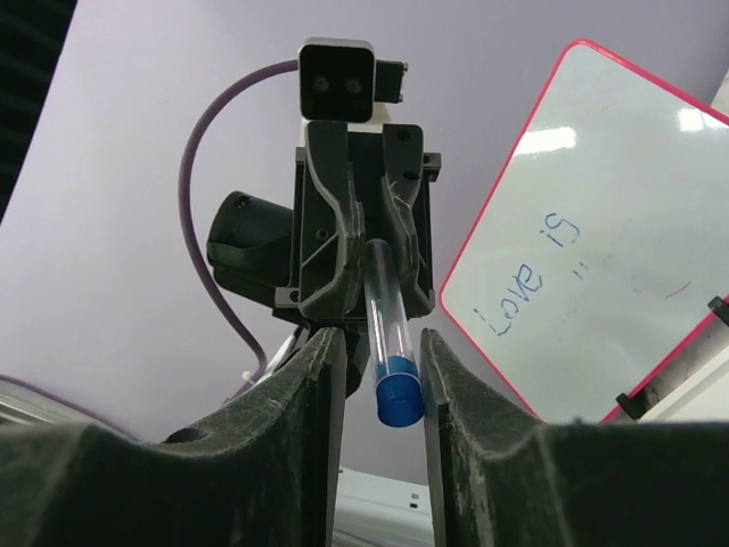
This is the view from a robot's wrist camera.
(1) What depth would a depth sensor at the camera report for the spot at pixel [265, 391]? Give it in centimeters. Leave out the unit.
Solution: 9.8
(2) Length of the straight line joining the spot at pixel [394, 31] and the spot at pixel [115, 140]? Give it in centimeters. Leave out the unit.
Solution: 45.3
(3) Which has more distance from the camera: the spot at pixel [394, 31] or the spot at pixel [245, 271]?
Solution: spot at pixel [394, 31]
